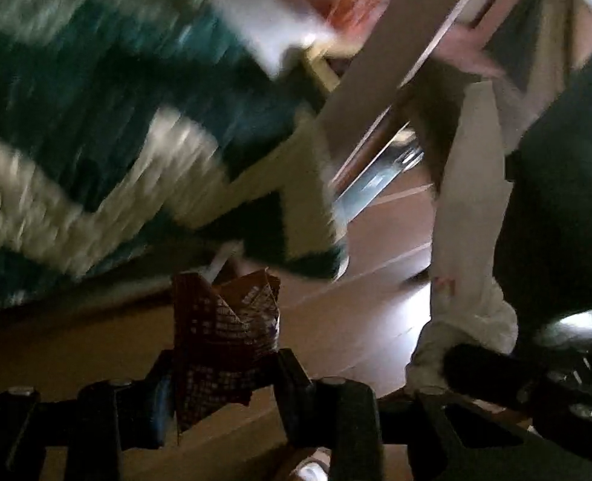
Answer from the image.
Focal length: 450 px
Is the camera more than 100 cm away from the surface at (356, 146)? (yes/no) no
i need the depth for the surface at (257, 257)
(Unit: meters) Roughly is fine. approximately 0.57 m
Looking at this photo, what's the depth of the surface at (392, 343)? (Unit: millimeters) approximately 846 mm
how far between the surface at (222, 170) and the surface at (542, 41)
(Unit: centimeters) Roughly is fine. approximately 145 cm
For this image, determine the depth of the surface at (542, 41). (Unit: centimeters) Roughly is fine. approximately 130 cm
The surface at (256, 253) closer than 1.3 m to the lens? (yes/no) yes
